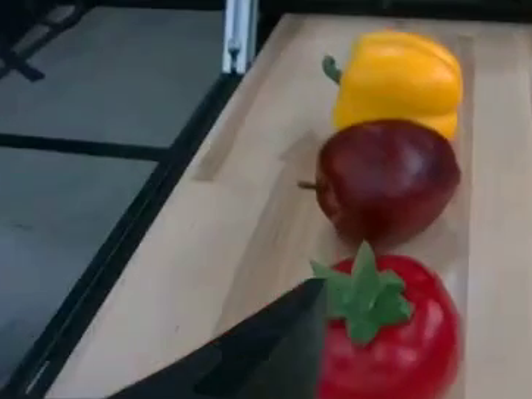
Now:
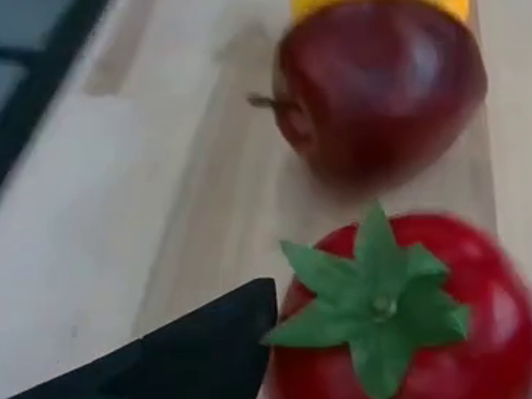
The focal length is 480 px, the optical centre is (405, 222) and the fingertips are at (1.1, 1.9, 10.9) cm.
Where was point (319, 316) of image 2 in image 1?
[331, 304]
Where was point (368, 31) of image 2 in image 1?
[374, 145]
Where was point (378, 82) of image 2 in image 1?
[379, 176]
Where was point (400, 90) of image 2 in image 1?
[395, 181]
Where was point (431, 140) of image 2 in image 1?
[417, 214]
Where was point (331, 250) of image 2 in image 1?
[339, 269]
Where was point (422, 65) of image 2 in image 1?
[409, 165]
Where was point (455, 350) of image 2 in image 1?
[404, 327]
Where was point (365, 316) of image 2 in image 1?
[356, 305]
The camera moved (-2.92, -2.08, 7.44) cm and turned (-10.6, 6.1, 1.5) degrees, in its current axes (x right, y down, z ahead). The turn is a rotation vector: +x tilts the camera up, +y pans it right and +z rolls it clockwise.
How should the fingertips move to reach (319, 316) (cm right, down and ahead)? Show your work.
Same point in image 1: (331, 304)
Lens distortion: small
Without the rotation = (331, 304) rotated by (10.6, -6.1, -1.5) degrees = (280, 218)
Shift in y = 218 − 316 = -98 px
Pixels from centre = 218 − 222 = -4 px
Depth = (focal length × move down − pixels from centre × move ahead) ÷ shift = (480 × (-2.08) − (-4) × 7.44) ÷ (-98) = (-998.4 − (-29.76)) ÷ (-98) = -968.64 ÷ (-98) = 9.9 cm
Right of the camera = (x − centre x) × depth ÷ focal length = (319 − 405) × 9.9 ÷ 480 = -1.8 cm
Down from the camera = (y − centre y) × depth ÷ focal length = (316 − 222) × 9.9 ÷ 480 = 1.9 cm
Offset = (right, down, depth) − fingertips = (-1.8, 1.9, 9.9) − (1.1, 1.9, 10.9) = (-2.9, 0.0, -1.0) cm
If I closed now, would that point be between the fingertips? maybe
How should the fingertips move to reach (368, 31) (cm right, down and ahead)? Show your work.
Same point in image 1: (374, 145)
Lens distortion: small
Without the rotation = (374, 145) rotated by (10.6, -6.1, -1.5) degrees = (316, 50)
Shift in x = 316 − 368 = -52 px
Pixels from centre = 316 − 405 = -89 px
Depth = (focal length × move right − pixels from centre × move ahead) ÷ shift = (480 × (-2.92) − (-89) × 7.44) ÷ (-52) = (-1401.6 − (-662.16)) ÷ (-52) = -739.44 ÷ (-52) = 14.2 cm
Right of the camera = (x − centre x) × depth ÷ focal length = (368 − 405) × 14.2 ÷ 480 = -1.1 cm
Down from the camera = (y − centre y) × depth ÷ focal length = (31 − 222) × 14.2 ÷ 480 = -5.7 cm
Offset = (right, down, depth) − fingertips = (-1.1, -5.7, 14.2) − (1.1, 1.9, 10.9) = (-2.2, -7.6, 3.3) cm
If I closed now, would that point be between the fingertips? no
